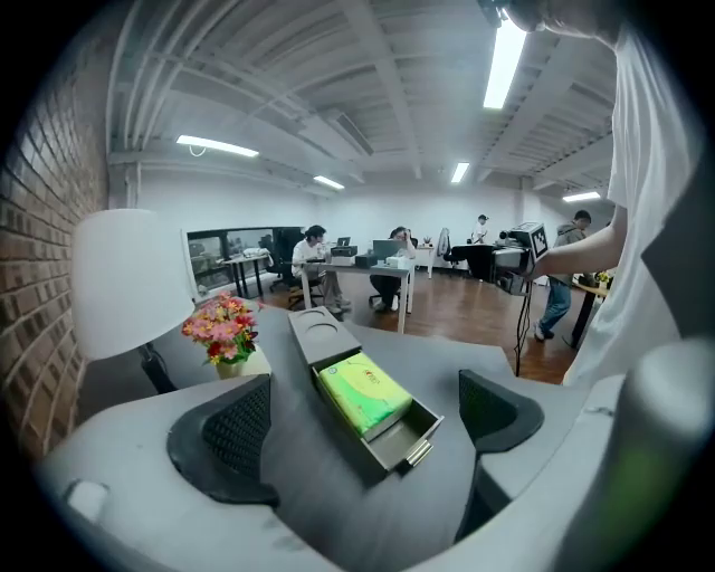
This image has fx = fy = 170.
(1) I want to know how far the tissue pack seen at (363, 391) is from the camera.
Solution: It's roughly 0.235 m from the lens.
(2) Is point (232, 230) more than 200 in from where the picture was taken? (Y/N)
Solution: N
